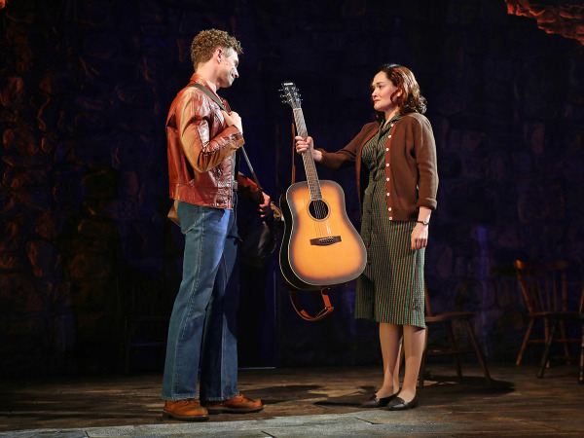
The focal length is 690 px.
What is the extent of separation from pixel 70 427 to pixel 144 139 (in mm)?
3126

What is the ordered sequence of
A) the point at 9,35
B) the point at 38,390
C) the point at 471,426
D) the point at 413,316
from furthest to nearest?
1. the point at 9,35
2. the point at 38,390
3. the point at 413,316
4. the point at 471,426

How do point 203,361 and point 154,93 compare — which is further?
point 154,93

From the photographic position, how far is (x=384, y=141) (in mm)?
3369

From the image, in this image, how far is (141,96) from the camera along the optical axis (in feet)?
18.2

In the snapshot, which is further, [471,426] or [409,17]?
[409,17]

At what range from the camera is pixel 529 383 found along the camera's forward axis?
170 inches

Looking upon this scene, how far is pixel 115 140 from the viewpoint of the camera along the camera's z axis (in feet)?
17.9

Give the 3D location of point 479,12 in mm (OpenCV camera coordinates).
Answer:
(1626, -1795, 6016)

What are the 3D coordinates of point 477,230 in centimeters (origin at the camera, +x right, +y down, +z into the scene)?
(157, 9, 585)

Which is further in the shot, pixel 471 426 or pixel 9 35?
pixel 9 35

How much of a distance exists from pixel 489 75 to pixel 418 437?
4.27m

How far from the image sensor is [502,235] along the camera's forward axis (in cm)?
589

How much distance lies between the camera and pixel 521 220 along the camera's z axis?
5926 millimetres

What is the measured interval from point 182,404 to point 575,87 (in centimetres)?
470

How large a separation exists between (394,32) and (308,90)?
0.91 metres

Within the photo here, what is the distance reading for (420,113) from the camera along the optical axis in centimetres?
344

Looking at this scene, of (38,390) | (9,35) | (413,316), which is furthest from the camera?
(9,35)

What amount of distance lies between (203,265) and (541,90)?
425 cm

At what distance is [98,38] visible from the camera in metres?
5.49

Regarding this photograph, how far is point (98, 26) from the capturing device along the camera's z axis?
5492 millimetres

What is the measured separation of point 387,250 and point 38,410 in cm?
189

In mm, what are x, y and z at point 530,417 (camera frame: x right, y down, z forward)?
(1026, 851, 2977)
